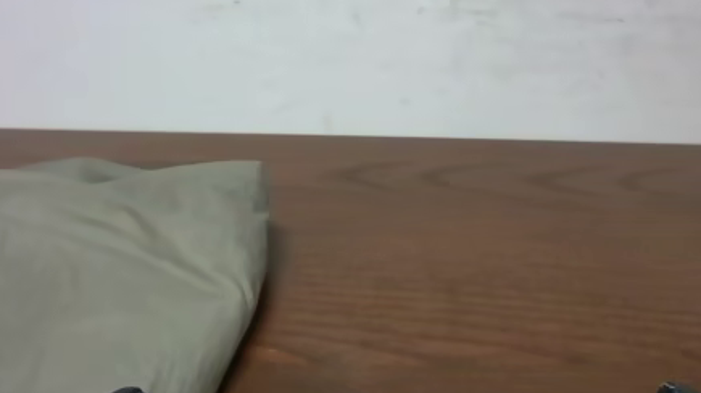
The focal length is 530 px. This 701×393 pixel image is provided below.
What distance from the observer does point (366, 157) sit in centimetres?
57.5

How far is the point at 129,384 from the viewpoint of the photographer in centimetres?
25.2

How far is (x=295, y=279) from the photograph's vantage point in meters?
0.393

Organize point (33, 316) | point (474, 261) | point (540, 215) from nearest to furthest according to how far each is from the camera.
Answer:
point (33, 316)
point (474, 261)
point (540, 215)

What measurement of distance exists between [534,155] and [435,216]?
17.9 centimetres

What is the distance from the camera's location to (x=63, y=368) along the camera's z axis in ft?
0.839

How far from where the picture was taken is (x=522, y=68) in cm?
57.1

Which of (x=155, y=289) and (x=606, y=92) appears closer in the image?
(x=155, y=289)

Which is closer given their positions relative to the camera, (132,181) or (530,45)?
(132,181)

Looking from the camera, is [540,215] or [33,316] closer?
[33,316]

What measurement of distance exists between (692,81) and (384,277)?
0.439 m

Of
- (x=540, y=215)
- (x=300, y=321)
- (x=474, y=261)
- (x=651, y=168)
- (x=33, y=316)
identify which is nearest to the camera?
(x=33, y=316)

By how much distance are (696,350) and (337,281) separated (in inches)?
9.82

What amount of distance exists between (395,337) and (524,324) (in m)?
0.089

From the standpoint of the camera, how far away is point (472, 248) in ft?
1.377

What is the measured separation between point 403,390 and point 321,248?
0.156m

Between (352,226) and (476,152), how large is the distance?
206 millimetres

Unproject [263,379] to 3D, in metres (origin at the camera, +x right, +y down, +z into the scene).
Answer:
(-0.051, 0.108, 0.310)

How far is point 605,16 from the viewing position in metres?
0.537

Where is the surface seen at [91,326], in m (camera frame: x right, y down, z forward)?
(-0.131, 0.066, 0.276)

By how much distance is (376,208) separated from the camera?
48.1 cm

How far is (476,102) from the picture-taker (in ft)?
1.948

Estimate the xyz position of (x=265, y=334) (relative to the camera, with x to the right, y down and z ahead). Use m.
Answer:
(-0.055, 0.090, 0.344)
